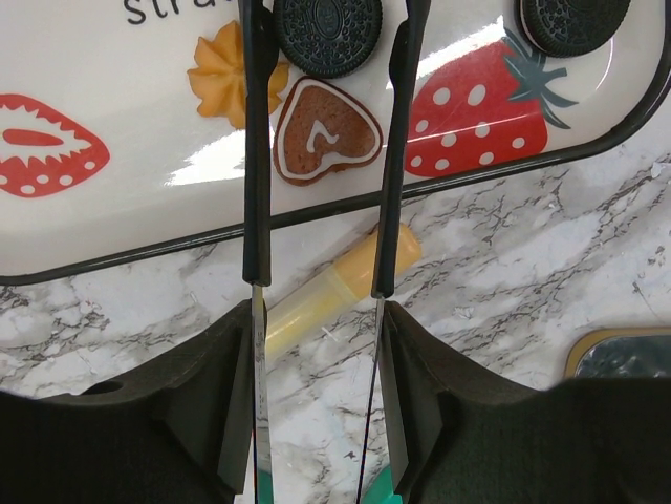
Which direction, right or left, in the image should the orange flower cookie located at (217, 79) be carried to place it onto the brown heart cookie located at (327, 133)?
[1] right
[2] left
1
If the brown heart cookie located at (327, 133) and the orange flower cookie located at (217, 79) traded places in a tray, with the orange flower cookie located at (217, 79) moving to where the brown heart cookie located at (327, 133) is, which way in the image would the orange flower cookie located at (217, 79) move, left or right?
[1] left
[2] right
2
